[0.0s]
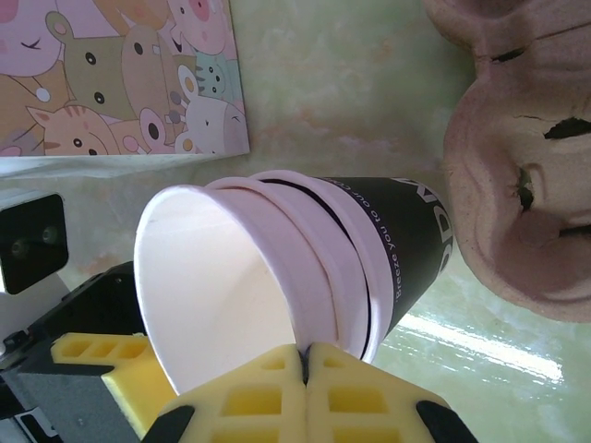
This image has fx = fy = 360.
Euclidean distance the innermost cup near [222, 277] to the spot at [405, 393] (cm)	10.7
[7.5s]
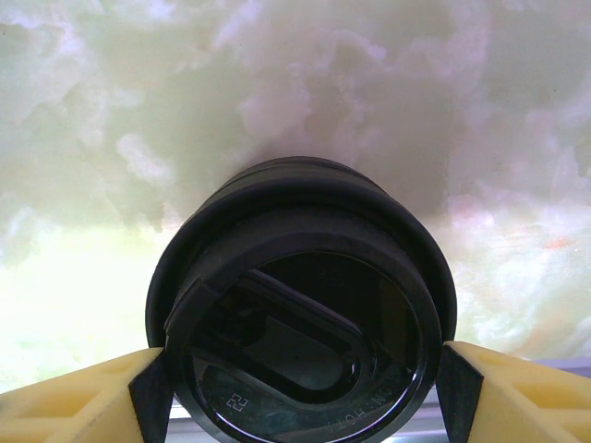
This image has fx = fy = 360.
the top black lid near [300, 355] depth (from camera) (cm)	8.9
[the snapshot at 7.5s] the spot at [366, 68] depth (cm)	13.7
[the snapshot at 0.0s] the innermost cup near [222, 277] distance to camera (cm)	15.8
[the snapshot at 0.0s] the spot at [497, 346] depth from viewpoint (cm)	21.8
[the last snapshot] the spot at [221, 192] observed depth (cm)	10.1
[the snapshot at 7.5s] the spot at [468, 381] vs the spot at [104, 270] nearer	spot at [468, 381]
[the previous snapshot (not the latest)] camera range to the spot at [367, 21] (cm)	22.0
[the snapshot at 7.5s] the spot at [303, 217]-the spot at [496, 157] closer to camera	spot at [303, 217]
